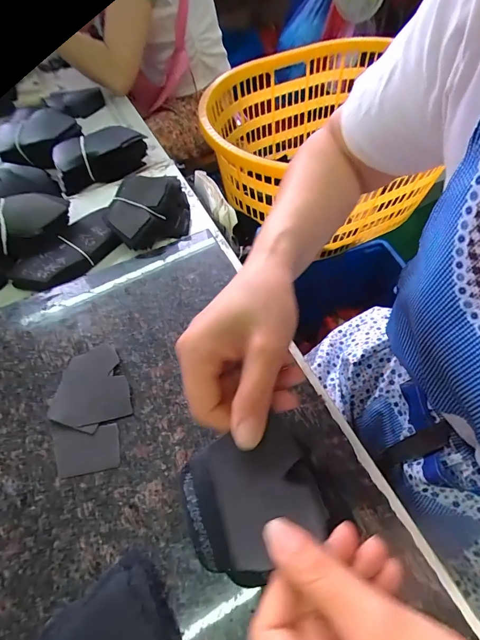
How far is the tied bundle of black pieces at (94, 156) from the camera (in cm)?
56.6
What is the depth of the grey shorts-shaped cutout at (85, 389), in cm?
32.2
